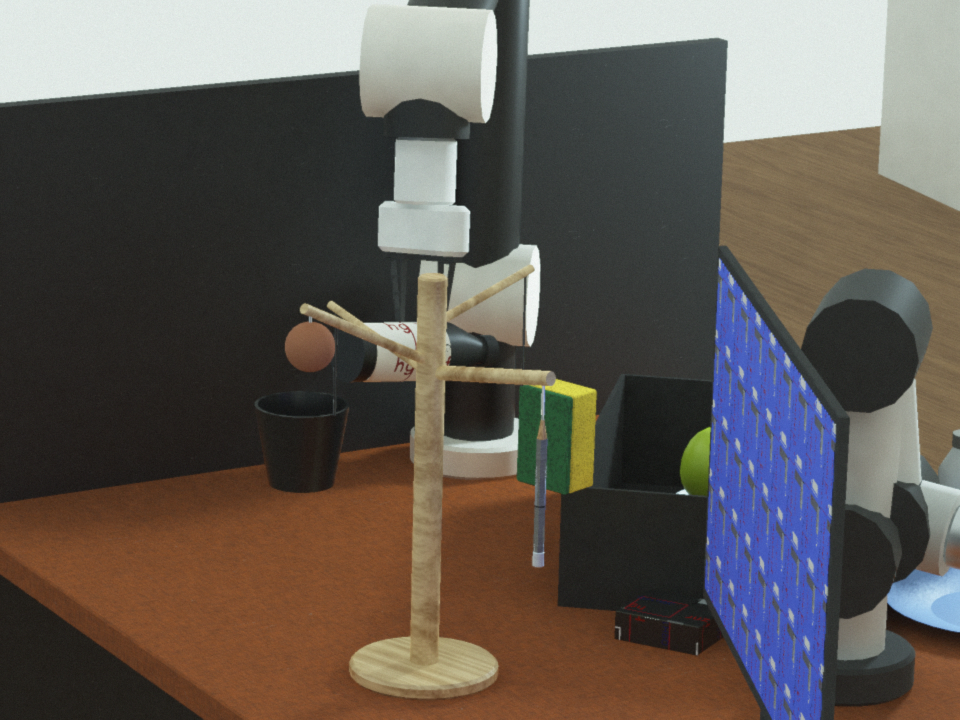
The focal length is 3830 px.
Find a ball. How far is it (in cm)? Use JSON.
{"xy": [310, 346], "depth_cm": 323.3}
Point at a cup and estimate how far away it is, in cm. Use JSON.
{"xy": [301, 439], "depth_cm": 346.8}
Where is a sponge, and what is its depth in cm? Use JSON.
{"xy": [561, 433], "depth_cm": 345.5}
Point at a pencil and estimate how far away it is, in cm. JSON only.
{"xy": [540, 496], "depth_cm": 331.2}
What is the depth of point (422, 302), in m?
3.351
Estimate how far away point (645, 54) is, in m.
4.180
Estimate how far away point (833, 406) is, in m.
2.800
